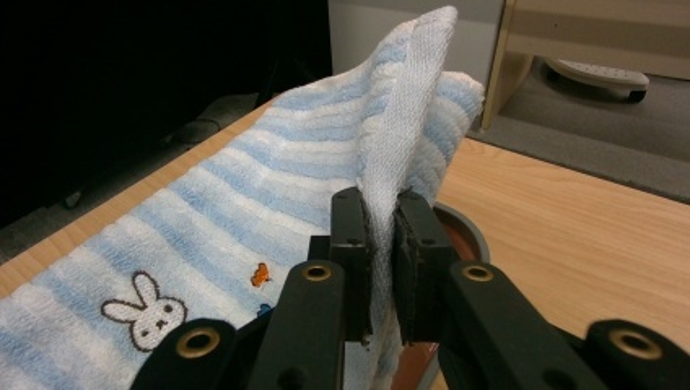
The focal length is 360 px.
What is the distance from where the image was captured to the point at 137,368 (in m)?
0.10

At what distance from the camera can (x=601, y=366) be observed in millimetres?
53

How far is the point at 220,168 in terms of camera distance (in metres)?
0.16

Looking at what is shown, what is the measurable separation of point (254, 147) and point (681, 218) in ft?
1.16

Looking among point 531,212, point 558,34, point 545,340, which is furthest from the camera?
point 558,34

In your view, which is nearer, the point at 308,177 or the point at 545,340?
the point at 545,340

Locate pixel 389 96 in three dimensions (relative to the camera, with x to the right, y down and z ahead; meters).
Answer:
(0.015, -0.032, 0.115)

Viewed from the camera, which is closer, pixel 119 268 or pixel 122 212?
pixel 119 268

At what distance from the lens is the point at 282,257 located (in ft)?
0.38

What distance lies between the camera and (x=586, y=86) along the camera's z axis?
1.55 meters

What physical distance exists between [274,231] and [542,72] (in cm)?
193.5

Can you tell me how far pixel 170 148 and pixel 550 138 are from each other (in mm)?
1517

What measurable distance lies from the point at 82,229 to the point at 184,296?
316 mm

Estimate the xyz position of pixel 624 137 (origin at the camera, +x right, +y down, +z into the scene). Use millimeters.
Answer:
(1022, -210, 1282)

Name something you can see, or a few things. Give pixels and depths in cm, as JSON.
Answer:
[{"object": "towel", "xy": [269, 187], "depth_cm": 15.4}]

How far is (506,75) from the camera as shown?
134.9 cm

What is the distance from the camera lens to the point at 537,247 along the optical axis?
11.29 inches

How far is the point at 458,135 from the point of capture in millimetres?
127
